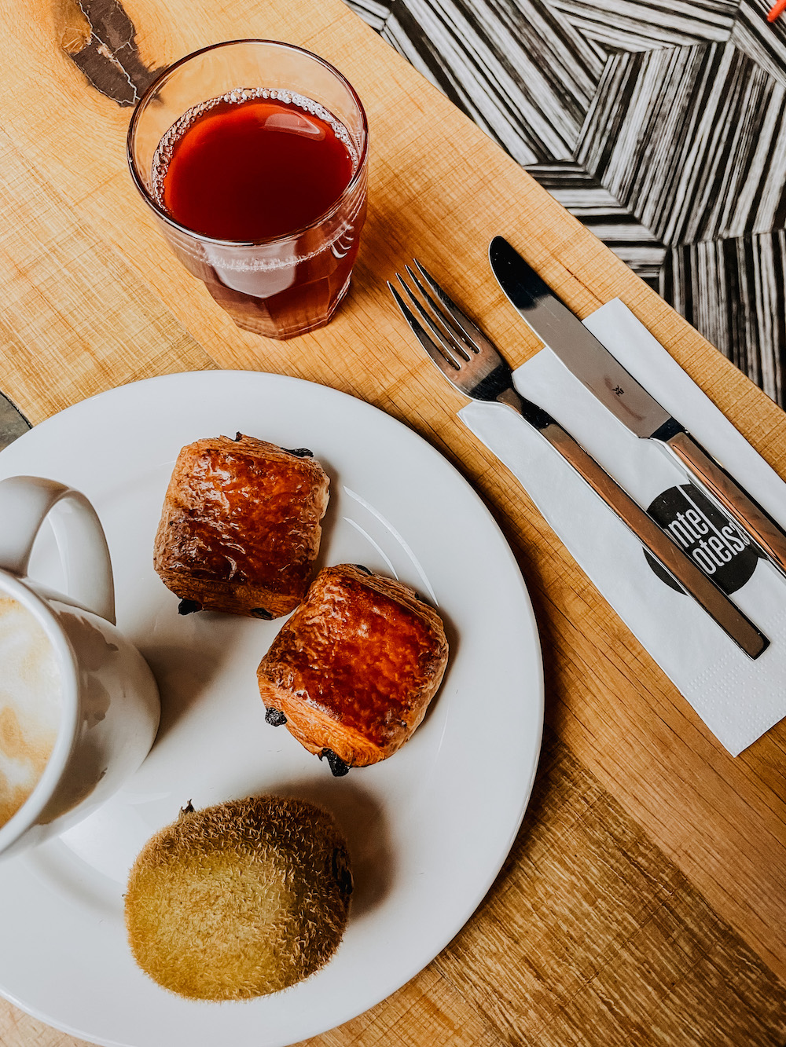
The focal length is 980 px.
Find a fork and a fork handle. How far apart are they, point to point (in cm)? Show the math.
Fork: at (498, 387), depth ≈ 36.7 cm
Fork handle: at (644, 530), depth ≈ 35.3 cm
Gap in the image plane ≈ 7.4 cm
Depth gap = 36.7 - 35.3 = 1.4 cm
Distance = sqrt(gap in the image plane^2 + depth gap^2) = sqrt(7.4^2 + 1.4^2) = 7.5 cm
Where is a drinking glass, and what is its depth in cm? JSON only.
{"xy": [294, 255], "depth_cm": 32.1}
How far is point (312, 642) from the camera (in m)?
0.325
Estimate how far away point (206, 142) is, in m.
0.346
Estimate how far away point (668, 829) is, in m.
0.339
